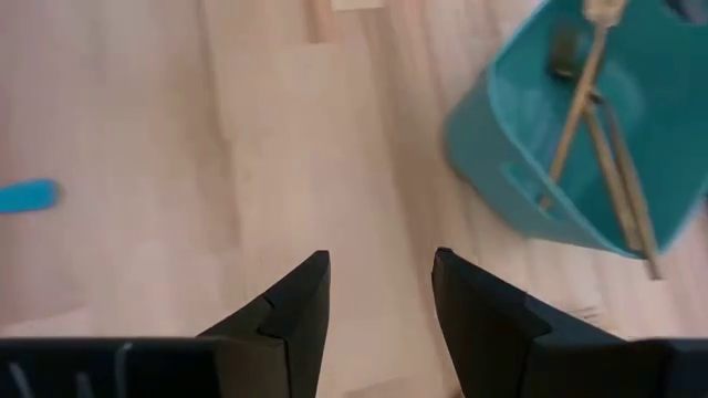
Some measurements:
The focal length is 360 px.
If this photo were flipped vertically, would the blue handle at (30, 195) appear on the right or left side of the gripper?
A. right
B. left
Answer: B
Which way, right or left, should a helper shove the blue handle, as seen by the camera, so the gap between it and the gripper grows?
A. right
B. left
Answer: B
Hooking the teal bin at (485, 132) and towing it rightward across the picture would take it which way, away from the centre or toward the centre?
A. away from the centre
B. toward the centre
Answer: A
